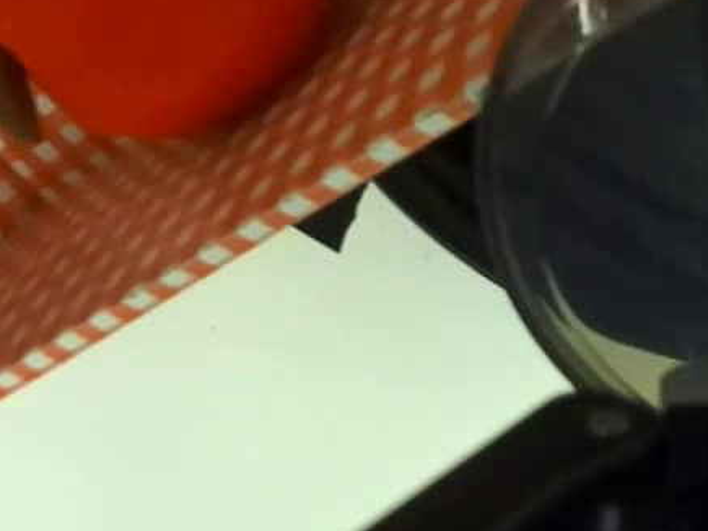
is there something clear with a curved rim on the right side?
yes
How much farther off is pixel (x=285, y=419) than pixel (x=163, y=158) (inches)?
Just about 5.0 in.
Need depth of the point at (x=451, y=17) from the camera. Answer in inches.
It's about 8.3 in away.
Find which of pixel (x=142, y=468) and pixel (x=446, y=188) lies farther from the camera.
Pixel (x=142, y=468), I'd say.
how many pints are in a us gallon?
8 pints
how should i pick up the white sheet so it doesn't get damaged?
gently, by the edge, without creasing it
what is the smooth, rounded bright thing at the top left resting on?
the red and white patterned material
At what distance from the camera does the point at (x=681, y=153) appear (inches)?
Its depth is about 6.4 in.
